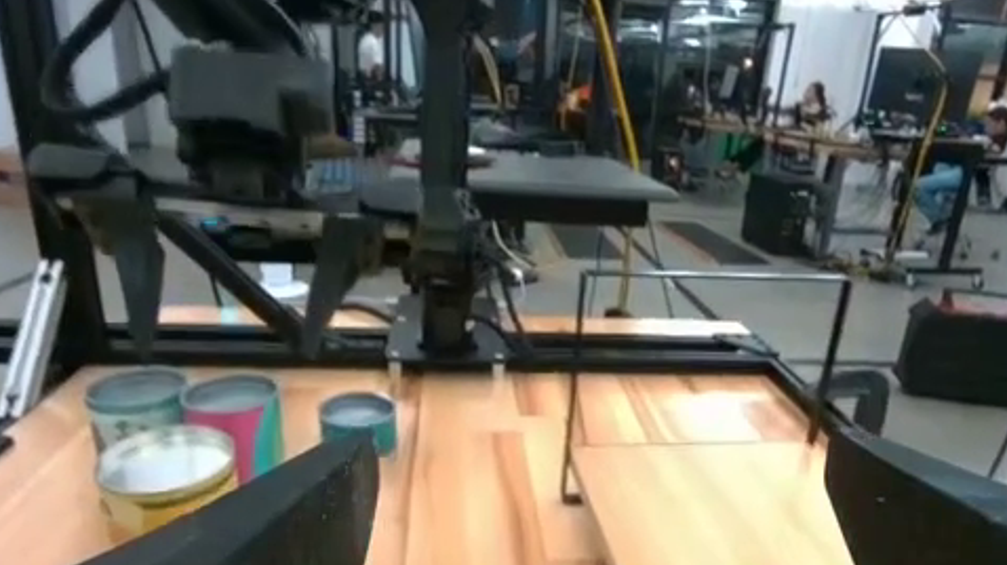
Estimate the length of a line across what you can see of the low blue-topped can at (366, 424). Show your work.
Actual size ≈ 5.9 cm
Opposite edges: (321, 424), (395, 424)
Size in pixels = 395 - 321 = 74 px
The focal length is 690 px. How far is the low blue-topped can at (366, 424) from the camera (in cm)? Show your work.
Distance from the camera = focal length * actual size / size in pixels = 690 * 5.9 / 74 = 55.0 cm
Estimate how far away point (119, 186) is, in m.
0.320
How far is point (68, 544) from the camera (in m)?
0.438
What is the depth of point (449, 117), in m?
0.638
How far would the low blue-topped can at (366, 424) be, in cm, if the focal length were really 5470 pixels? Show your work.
Distance from the camera = focal length * actual size / size in pixels = 5470 * 5.9 / 74 = 436.1 cm
